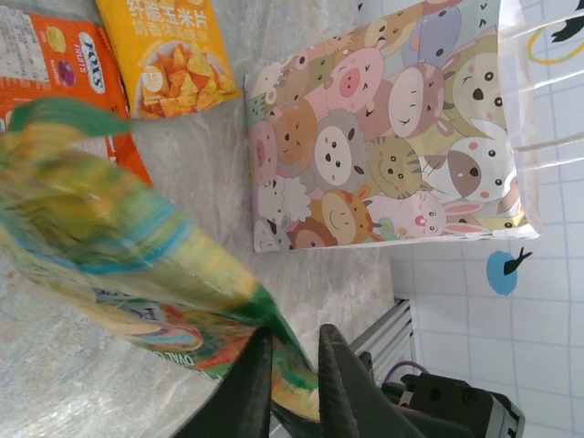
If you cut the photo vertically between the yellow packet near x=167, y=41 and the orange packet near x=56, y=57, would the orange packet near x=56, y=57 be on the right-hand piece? no
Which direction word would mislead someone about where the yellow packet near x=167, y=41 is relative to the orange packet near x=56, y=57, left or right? left
